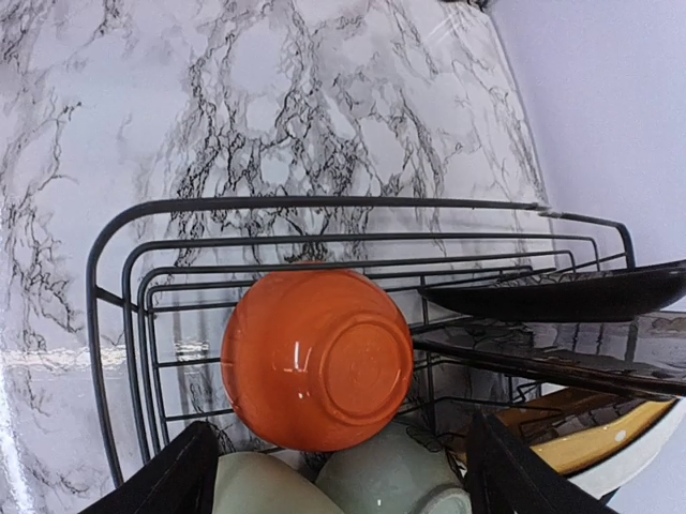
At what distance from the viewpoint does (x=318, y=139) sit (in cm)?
26.9

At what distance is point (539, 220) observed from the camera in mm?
389

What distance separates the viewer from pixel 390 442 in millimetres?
201

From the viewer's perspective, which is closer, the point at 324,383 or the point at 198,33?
the point at 324,383

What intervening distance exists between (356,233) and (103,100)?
0.665ft

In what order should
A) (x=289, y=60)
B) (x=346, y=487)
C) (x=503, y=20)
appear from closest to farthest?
(x=346, y=487)
(x=289, y=60)
(x=503, y=20)

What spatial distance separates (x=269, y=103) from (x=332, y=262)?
12.7 cm

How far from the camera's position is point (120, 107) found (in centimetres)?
20.5

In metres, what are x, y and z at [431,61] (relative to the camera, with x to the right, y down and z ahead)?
(0.103, -0.206, 0.349)

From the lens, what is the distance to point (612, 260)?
1.159ft

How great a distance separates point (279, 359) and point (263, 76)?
208 mm

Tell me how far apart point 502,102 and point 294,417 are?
419 millimetres

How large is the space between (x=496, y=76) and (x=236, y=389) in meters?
0.46

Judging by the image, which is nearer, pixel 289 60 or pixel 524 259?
pixel 289 60

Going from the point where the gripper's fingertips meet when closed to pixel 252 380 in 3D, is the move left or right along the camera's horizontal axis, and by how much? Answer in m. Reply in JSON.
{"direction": "left", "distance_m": 0.042}

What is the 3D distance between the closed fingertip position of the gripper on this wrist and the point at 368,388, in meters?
0.08

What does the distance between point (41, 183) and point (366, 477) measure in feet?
0.86

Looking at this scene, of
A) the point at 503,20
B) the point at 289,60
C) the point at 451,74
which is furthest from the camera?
the point at 503,20

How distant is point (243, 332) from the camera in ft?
0.58

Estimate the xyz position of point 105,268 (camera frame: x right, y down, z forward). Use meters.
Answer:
(-0.135, 0.008, 0.189)

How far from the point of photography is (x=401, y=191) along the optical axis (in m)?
0.30

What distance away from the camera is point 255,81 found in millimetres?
253

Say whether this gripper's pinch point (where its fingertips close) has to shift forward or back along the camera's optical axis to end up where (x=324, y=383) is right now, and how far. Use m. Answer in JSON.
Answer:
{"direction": "forward", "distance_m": 0.066}

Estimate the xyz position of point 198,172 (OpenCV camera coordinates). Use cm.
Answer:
(-8.8, -5.3, 22.4)

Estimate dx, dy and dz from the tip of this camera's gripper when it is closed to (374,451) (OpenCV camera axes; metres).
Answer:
(0.021, 0.064, 0.100)

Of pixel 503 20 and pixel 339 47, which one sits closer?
pixel 339 47

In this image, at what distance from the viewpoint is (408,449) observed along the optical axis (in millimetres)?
197
